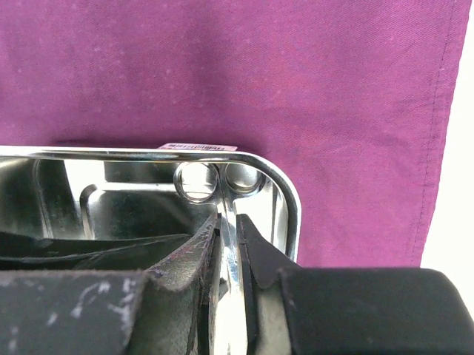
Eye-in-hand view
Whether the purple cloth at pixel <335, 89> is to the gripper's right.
yes
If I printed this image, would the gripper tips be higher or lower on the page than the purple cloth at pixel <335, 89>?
lower
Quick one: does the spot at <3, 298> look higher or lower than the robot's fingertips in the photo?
lower
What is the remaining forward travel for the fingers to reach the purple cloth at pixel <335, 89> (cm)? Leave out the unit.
5.2
